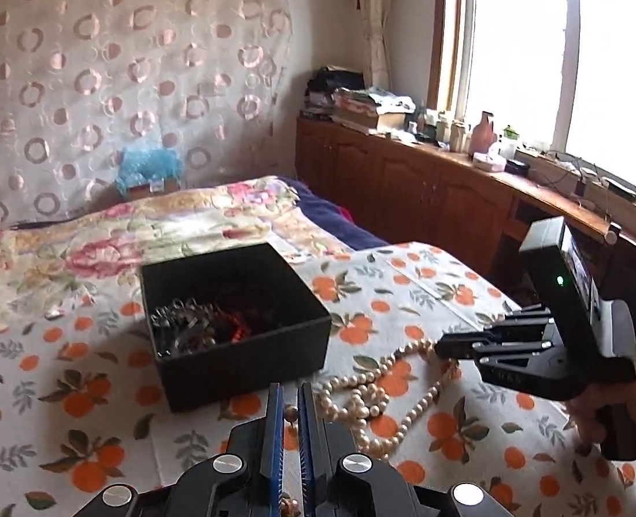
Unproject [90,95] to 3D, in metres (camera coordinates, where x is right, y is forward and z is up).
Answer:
(-1.182, 1.486, 0.929)

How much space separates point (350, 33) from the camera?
2.122 m

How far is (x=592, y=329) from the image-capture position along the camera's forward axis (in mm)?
174

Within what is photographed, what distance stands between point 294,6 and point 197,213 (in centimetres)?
159.6

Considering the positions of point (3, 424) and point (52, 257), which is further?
point (52, 257)

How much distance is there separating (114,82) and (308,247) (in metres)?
1.489

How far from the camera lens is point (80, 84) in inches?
55.83

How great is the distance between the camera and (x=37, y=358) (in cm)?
24.2

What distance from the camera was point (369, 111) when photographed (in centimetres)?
173.0

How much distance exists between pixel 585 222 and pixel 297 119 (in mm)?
1826

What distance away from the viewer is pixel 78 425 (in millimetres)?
196

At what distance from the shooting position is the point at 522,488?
190 mm

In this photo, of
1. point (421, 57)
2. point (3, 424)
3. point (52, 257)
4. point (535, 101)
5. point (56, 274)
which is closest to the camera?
point (3, 424)

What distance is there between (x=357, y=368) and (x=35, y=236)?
4.288 ft

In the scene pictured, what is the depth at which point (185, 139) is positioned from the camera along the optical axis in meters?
1.926

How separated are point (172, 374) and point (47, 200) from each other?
1.999 meters

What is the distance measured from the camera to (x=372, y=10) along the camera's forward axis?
178.2 centimetres

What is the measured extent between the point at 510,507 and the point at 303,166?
7.558 feet

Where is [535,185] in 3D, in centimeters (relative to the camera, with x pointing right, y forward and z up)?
(91.6, 128.1, 33.3)

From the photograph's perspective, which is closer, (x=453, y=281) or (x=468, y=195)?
(x=453, y=281)

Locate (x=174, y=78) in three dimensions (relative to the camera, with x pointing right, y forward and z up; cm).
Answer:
(-77.8, 172.5, 105.3)

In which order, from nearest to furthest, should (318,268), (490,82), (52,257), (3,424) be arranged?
(3,424)
(318,268)
(52,257)
(490,82)

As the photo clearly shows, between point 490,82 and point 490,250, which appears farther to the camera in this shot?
point 490,82
